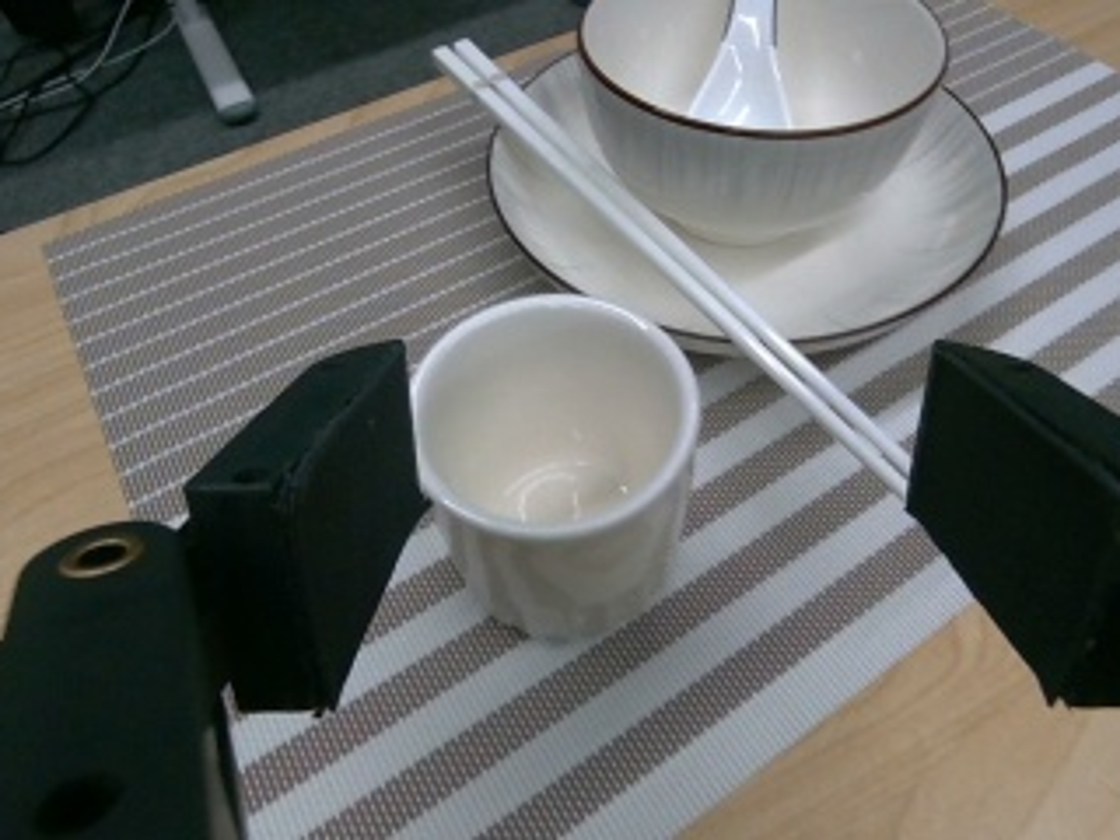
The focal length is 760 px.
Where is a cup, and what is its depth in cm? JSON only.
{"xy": [554, 460], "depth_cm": 23.0}
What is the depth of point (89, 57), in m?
1.595
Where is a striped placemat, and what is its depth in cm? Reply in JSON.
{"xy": [1013, 299], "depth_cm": 27.3}
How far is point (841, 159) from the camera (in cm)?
21.5
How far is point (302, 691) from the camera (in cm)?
7.6
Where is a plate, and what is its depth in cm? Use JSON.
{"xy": [908, 225], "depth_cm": 27.8}
